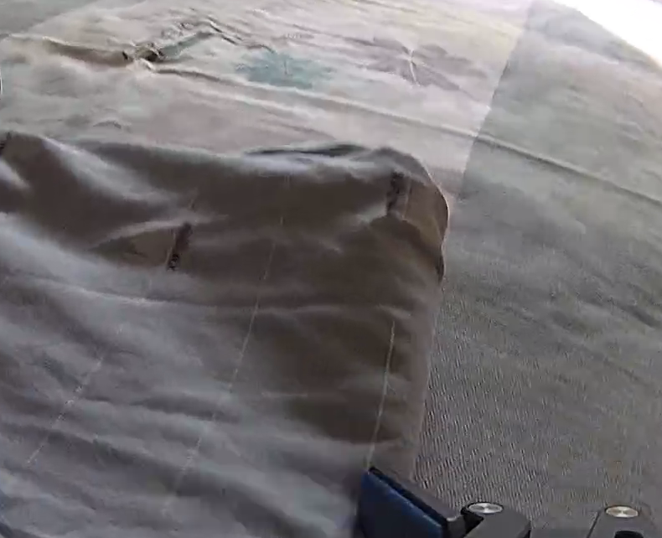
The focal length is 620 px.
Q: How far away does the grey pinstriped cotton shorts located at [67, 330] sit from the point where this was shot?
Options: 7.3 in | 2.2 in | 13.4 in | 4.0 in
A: 7.3 in
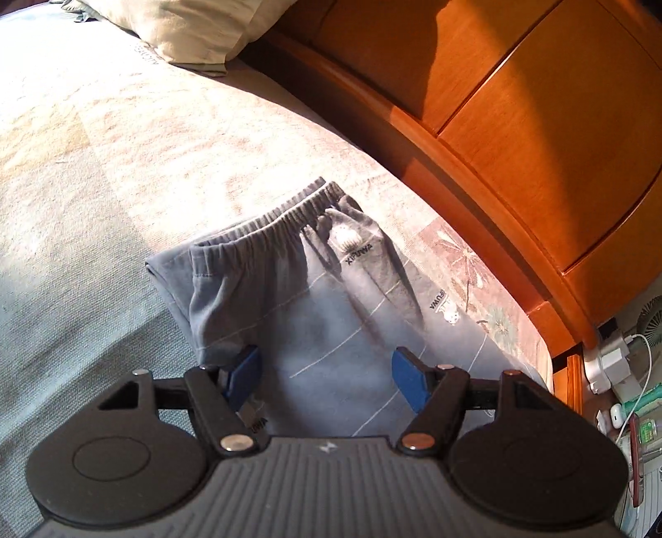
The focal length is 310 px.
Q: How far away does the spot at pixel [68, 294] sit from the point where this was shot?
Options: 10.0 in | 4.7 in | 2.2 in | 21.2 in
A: 4.7 in
